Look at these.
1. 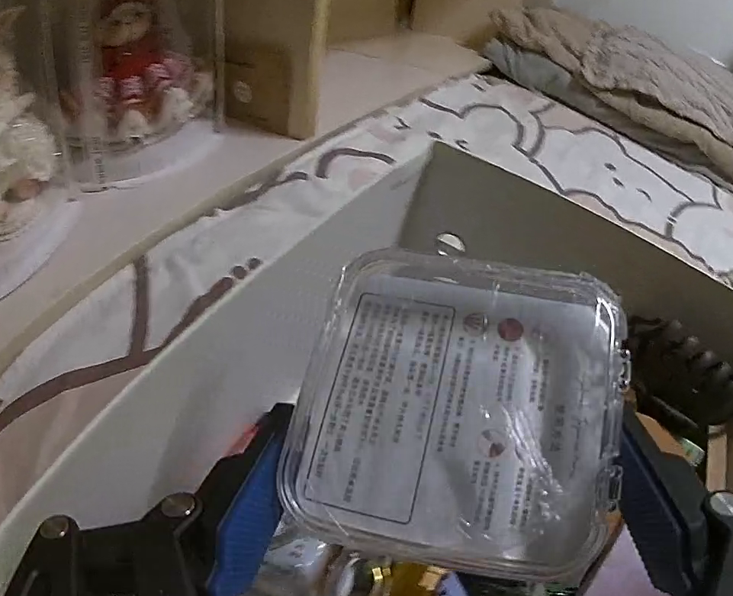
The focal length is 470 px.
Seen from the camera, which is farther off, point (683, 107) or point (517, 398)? That would be point (683, 107).
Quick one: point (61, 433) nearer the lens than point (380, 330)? Nope
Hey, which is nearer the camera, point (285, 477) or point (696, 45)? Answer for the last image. The nearer one is point (285, 477).
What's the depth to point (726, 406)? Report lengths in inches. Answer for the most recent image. That's 8.0 inches.
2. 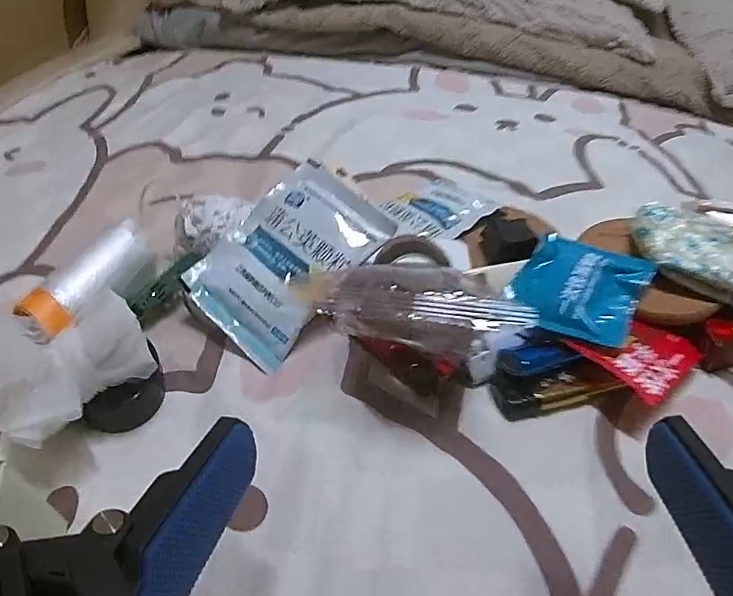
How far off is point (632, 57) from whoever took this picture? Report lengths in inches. About 21.6 inches.
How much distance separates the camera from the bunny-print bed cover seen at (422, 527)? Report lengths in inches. Close to 6.1 inches.
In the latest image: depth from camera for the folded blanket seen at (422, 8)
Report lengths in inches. It's roughly 22.5 inches from the lens.
